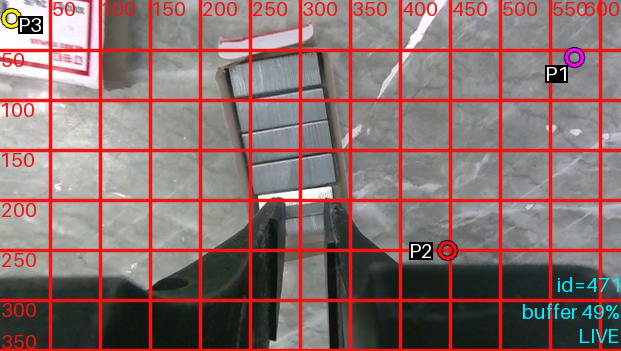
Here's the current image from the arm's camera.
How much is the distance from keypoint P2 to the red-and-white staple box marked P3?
7.6 inches
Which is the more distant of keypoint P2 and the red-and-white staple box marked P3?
keypoint P2
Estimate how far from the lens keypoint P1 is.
6.2 inches
